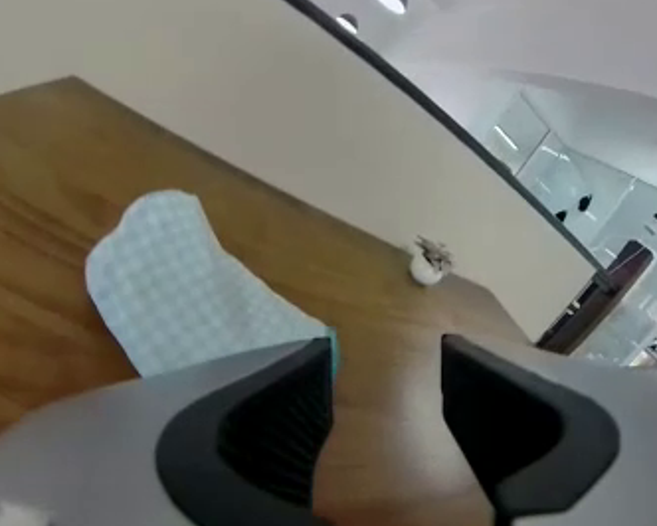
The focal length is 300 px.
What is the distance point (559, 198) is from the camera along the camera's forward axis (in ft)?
10.500

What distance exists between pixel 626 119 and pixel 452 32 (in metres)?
2.858

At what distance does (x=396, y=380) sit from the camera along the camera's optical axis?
30.3cm

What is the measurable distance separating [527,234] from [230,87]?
75.8cm

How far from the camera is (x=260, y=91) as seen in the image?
15.92 inches

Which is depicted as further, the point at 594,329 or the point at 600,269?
the point at 594,329

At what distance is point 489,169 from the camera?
0.540 metres

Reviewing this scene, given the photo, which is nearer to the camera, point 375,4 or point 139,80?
point 139,80

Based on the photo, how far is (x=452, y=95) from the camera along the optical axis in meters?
3.207

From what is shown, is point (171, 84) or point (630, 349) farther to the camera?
point (630, 349)

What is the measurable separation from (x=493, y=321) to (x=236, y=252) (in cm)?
53.6

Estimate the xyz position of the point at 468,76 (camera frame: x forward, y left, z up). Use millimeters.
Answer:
(2935, -1698, 2316)

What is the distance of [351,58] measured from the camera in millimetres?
385

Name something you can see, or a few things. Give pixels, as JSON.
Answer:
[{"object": "pouch", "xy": [185, 289]}]

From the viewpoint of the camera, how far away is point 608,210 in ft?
8.525

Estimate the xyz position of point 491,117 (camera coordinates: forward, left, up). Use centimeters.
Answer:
(310.8, -207.3, 183.1)

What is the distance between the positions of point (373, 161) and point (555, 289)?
2.744 ft

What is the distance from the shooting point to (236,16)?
0.333 metres
